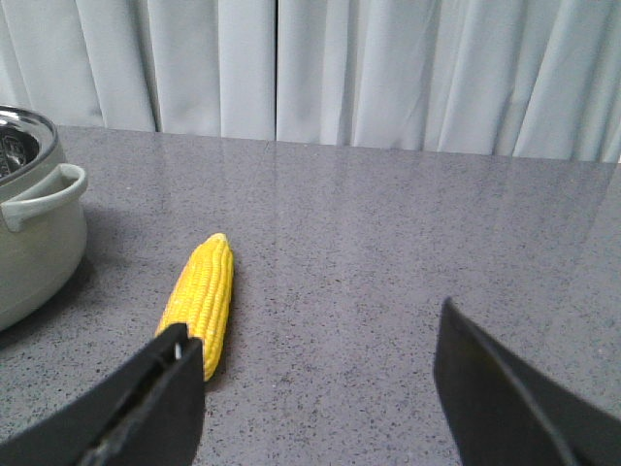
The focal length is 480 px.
<question>If the arm jogs its gripper a bit to the right in the camera image, does that move it away from or toward the corn?
[a] away from
[b] toward</question>
<answer>a</answer>
<question>If an object at the centre and the corn were listed from left to right, would the corn be listed before or after the centre object?
[a] before
[b] after</question>
<answer>a</answer>
<question>Within the frame, could more equal-width items be lined up side by side to the right of the pot at pixel <42, 186> than to its left?
[a] yes
[b] no</question>
<answer>a</answer>
